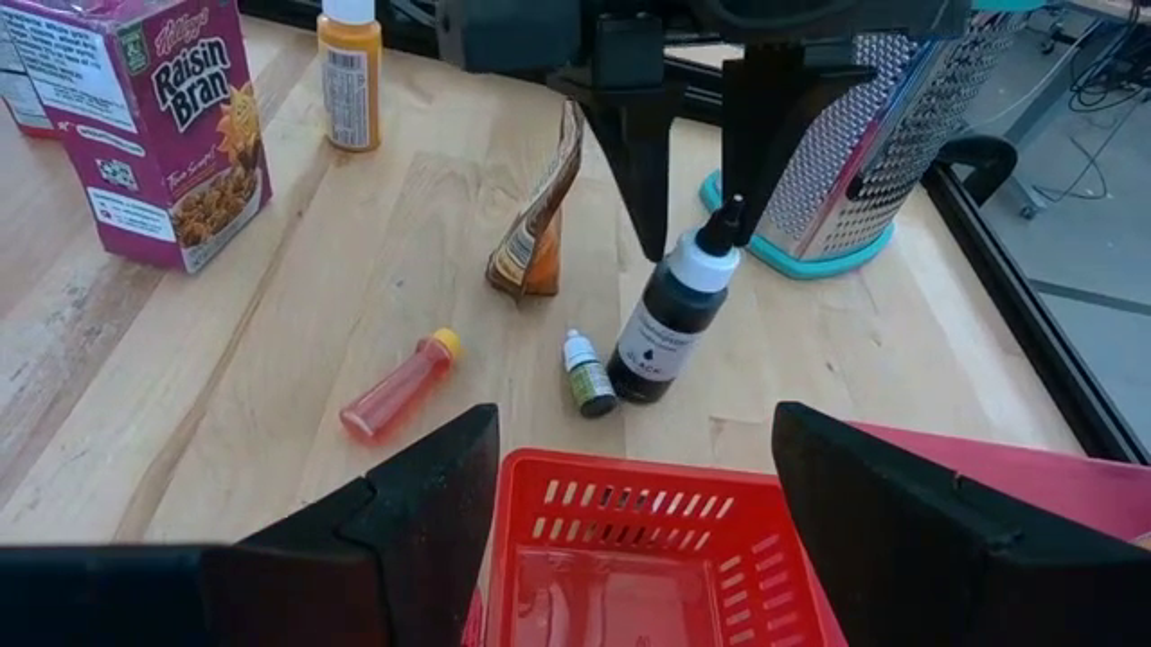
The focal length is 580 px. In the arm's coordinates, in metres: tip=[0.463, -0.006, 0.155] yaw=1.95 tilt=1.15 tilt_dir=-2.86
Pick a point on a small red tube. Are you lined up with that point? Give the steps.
Small red tube: at (378, 410)
Spot straight below the gripper: below the picture
Offset right in the picture: about -0.070 m
Offset up in the picture: about 0.087 m
Picture right, in the arm's axes = (cos(yaw), sin(yaw)) = (cos(1.95), sin(1.95)) = (-0.370, 0.929)
Picture up, in the arm's axes = (-sin(yaw), cos(yaw)) = (-0.929, -0.370)
Move = offset right * picture right + offset up * picture up = -0.070 * (-0.370, 0.929) + 0.087 * (-0.929, -0.370) = (-0.055, -0.097) m
New position = tip + move = (0.463, -0.006) + (-0.055, -0.097) = (0.408, -0.103) m
Length of the move = sqrt((-0.055)^2 + (-0.097)^2) = 0.112 m
Lined up (within 0.02 m)? 0.112 >= 0.02, so no
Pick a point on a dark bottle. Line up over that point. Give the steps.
Dark bottle: at (686, 293)
Spot straight below the gripper: below the picture
Offset right in the picture: about 0.055 m
Offset up in the picture: about 0.129 m
Picture right, in the arm's axes = (cos(yaw), sin(yaw)) = (cos(1.95), sin(1.95)) = (-0.370, 0.929)
Picture up, in the arm's axes = (-sin(yaw), cos(yaw)) = (-0.929, -0.370)
Move = offset right * picture right + offset up * picture up = 0.055 * (-0.370, 0.929) + 0.129 * (-0.929, -0.370) = (-0.140, 0.003) m
New position = tip + move = (0.463, -0.006) + (-0.140, 0.003) = (0.323, -0.003) m
Length of the move = sqrt((-0.140)^2 + 0.003^2) = 0.140 m
Lined up to begin with (within 0.02 m)? 0.140 >= 0.02, so no
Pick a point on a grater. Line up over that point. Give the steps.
Grater: at (873, 142)
Spot straight below the gripper: below the picture
Offset right in the picture: about 0.177 m
Offset up in the picture: about 0.257 m
Picture right, in the arm's axes = (cos(yaw), sin(yaw)) = (cos(1.95), sin(1.95)) = (-0.370, 0.929)
Picture up, in the arm's axes = (-sin(yaw), cos(yaw)) = (-0.929, -0.370)
Move = offset right * picture right + offset up * picture up = 0.177 * (-0.370, 0.929) + 0.257 * (-0.929, -0.370) = (-0.304, 0.069) m
New position = tip + move = (0.463, -0.006) + (-0.304, 0.069) = (0.159, 0.063) m
Length of the move = sqrt((-0.304)^2 + 0.069^2) = 0.312 m
Lined up to begin with (within 0.02 m)? 0.312 >= 0.02, so no
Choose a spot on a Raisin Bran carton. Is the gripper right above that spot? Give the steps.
Raisin Bran carton: at (137, 63)
Spot straight below the gripper: below the picture
Offset right in the picture: about -0.173 m
Offset up in the picture: about 0.155 m
Picture right, in the arm's axes = (cos(yaw), sin(yaw)) = (cos(1.95), sin(1.95)) = (-0.370, 0.929)
Picture up, in the arm's axes = (-sin(yaw), cos(yaw)) = (-0.929, -0.370)
Move = offset right * picture right + offset up * picture up = -0.173 * (-0.370, 0.929) + 0.155 * (-0.929, -0.370) = (-0.080, -0.218) m
New position = tip + move = (0.463, -0.006) + (-0.080, -0.218) = (0.383, -0.224) m
Length of the move = sqrt((-0.080)^2 + (-0.218)^2) = 0.232 m
Lined up (within 0.02 m)? 0.232 >= 0.02, so no
